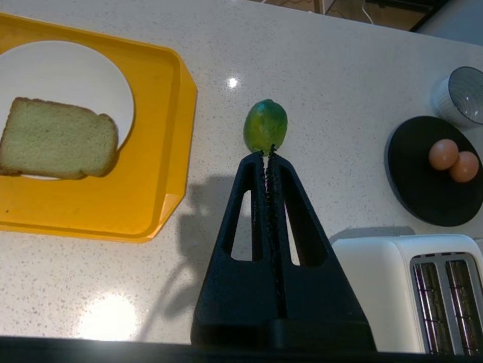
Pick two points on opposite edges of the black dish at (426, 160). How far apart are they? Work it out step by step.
Physical size ≈ 20.4 cm
Opposite edges: (402, 123), (467, 221)
Apparent size = √((467 − 402)² + (221 − 123)²) = 118 px
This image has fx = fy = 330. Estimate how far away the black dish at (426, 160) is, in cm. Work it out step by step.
Distance = focal length × physical size ÷ apparent size = 330 × 20.4 ÷ 118 = 57.1 cm
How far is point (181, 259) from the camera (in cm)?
44.8
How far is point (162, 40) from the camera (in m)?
0.524
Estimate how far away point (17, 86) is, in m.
0.438
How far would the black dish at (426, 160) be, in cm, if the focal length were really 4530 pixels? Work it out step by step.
Distance = focal length × physical size ÷ apparent size = 4530 × 20.4 ÷ 118 = 783.2 cm
